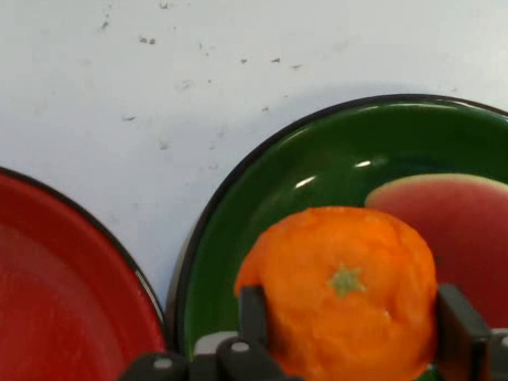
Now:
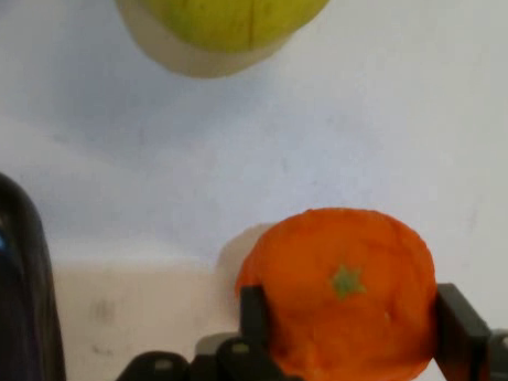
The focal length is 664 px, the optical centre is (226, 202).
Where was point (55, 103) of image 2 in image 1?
out of view
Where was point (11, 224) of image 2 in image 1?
out of view
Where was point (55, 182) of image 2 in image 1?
out of view
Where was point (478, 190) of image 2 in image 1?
out of view
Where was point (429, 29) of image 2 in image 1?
out of view
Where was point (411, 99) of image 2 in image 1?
out of view
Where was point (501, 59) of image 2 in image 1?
out of view
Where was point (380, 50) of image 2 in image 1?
out of view
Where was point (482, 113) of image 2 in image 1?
out of view
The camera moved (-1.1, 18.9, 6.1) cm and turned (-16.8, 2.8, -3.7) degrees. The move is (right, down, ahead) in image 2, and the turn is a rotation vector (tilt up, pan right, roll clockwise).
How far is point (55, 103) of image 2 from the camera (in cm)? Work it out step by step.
In image 1: out of view, so can't triangulate
Depth by eye ≈ 24.9 cm
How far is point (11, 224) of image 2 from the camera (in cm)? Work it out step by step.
In image 1: out of view, so can't triangulate
Depth by eye ≈ 21.1 cm
